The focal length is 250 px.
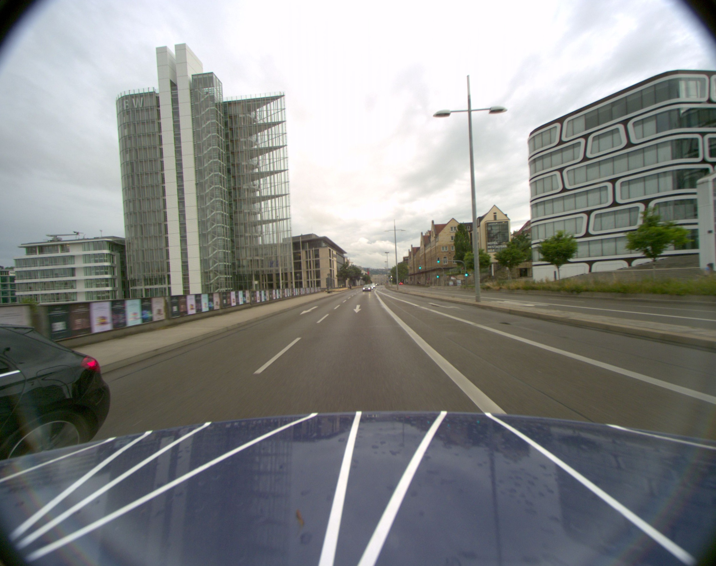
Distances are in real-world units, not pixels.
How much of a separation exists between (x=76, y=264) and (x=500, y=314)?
111341 millimetres

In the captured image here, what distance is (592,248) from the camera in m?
35.2

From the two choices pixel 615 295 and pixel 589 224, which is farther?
pixel 589 224

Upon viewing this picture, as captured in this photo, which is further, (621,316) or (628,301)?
(628,301)

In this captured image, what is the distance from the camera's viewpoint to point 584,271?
35911 mm

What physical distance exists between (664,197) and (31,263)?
145002 millimetres

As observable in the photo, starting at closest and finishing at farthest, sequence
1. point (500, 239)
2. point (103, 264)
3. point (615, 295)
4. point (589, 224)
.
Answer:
point (615, 295)
point (589, 224)
point (500, 239)
point (103, 264)

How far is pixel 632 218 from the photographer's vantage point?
32.1m

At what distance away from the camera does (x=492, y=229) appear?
224ft

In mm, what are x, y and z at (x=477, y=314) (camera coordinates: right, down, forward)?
(5907, 1411, 12541)

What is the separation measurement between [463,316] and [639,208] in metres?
37.5

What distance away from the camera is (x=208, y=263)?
71.3 meters

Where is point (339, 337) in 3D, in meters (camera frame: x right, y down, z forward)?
(-0.63, 1.66, 8.14)

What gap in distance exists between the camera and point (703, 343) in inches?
215

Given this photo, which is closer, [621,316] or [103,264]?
[621,316]

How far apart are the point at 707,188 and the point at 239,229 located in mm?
87444

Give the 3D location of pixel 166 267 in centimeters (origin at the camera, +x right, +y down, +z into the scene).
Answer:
(-5576, -525, 7257)

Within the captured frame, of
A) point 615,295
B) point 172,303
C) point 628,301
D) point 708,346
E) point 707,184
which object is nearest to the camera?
point 708,346

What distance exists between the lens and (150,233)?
239 ft

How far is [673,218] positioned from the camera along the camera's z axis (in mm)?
29897

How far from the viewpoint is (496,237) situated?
6908cm

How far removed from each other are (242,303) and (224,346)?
31.4 feet

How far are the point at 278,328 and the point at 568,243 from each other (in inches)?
1158
